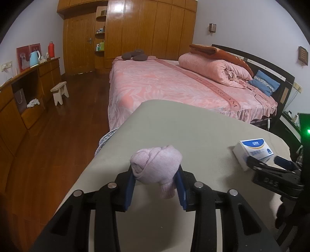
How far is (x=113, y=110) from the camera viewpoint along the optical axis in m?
0.59

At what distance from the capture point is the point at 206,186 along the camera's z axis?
7.0 centimetres

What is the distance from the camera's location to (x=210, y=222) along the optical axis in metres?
0.04

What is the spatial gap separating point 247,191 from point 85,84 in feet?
8.47

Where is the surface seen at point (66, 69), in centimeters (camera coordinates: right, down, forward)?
(-250.3, -176.1, 228.6)

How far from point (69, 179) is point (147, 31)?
122.11 inches

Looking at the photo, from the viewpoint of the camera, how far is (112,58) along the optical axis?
228.3 cm

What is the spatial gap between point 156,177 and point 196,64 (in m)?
1.17

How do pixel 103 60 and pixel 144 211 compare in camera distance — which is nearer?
pixel 144 211

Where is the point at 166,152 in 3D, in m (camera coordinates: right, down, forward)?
(0.010, 0.017, 0.098)

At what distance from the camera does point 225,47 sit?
162.3 cm

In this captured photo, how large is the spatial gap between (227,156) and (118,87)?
0.55m

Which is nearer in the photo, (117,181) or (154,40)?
(117,181)

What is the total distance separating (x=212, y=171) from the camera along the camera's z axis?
0.17 m

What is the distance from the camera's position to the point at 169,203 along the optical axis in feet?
0.42

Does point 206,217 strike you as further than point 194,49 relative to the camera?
No

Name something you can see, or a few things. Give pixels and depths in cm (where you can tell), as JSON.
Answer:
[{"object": "kettle", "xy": [34, 58]}, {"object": "stool", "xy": [60, 93], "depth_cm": 117.4}, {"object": "pink sock", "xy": [156, 166], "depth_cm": 9.1}, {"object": "box", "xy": [252, 149], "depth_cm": 17.0}, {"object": "floor", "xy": [57, 135], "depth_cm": 88.3}, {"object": "bed", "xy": [174, 83], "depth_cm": 66.1}]

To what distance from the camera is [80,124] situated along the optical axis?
1051 mm
